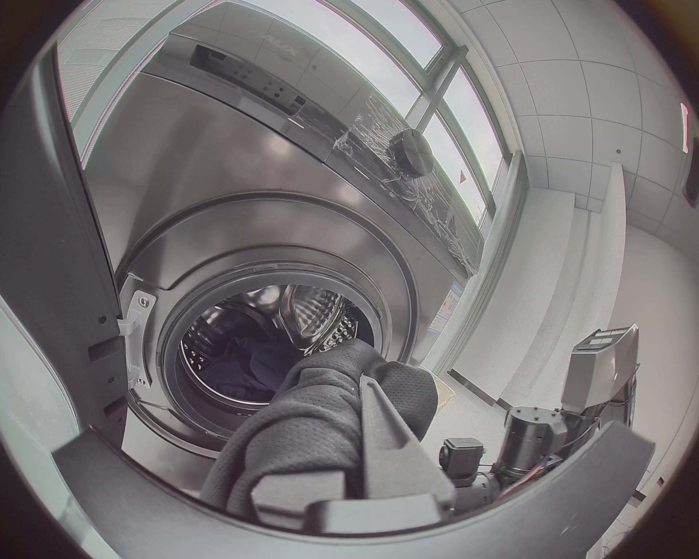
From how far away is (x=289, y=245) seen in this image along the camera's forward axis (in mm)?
181

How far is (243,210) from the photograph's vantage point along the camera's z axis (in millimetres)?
147

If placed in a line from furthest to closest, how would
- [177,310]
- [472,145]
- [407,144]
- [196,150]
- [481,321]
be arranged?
[481,321] → [472,145] → [407,144] → [177,310] → [196,150]

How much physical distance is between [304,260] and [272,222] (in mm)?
50

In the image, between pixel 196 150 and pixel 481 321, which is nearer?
pixel 196 150

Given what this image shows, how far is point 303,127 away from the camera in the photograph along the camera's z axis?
136 millimetres

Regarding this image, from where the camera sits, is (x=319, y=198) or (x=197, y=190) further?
(x=319, y=198)

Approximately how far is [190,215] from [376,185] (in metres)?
0.181

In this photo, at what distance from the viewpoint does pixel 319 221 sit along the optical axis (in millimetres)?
184

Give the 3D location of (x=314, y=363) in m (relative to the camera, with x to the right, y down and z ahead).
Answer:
(-0.016, 0.039, 0.081)

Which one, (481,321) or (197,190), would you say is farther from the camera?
(481,321)

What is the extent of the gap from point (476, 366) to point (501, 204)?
1867mm

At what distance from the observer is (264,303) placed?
0.462 meters

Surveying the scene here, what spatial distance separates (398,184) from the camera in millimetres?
196

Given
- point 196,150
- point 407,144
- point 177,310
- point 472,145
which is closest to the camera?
point 196,150

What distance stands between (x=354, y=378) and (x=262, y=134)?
0.186 meters

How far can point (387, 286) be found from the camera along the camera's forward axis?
0.853 ft

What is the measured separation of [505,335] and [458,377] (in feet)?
2.466

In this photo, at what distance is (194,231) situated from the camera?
132mm

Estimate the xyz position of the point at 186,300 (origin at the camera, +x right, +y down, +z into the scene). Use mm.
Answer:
(-151, 20, 142)

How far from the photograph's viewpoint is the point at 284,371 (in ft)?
1.330

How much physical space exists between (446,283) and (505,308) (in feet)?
7.244

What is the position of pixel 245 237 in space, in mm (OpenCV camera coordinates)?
(-94, -37, 157)
